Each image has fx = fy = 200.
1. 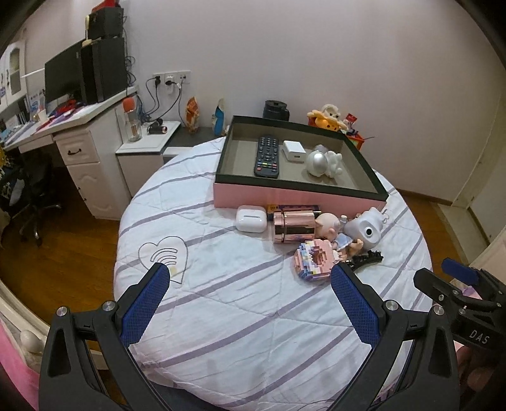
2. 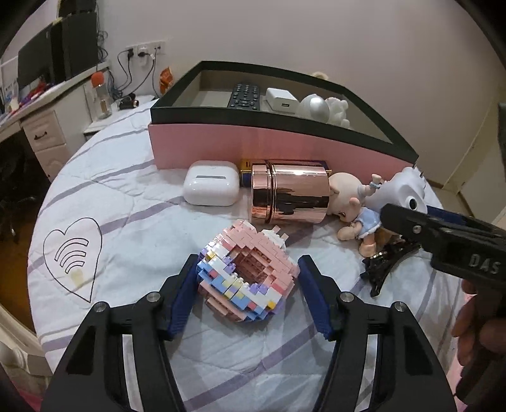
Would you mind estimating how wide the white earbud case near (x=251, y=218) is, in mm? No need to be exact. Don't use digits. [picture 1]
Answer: forty-two millimetres
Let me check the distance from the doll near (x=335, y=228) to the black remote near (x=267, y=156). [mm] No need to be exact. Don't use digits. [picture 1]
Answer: one hundred ninety-four millimetres
